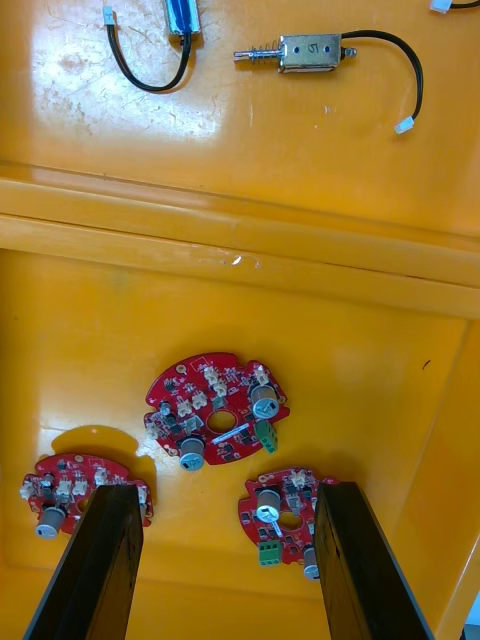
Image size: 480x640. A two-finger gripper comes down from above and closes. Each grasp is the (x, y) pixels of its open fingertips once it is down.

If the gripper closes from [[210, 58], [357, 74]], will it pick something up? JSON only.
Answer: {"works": false, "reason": "blocked"}

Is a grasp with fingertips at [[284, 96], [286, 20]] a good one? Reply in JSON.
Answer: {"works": true}

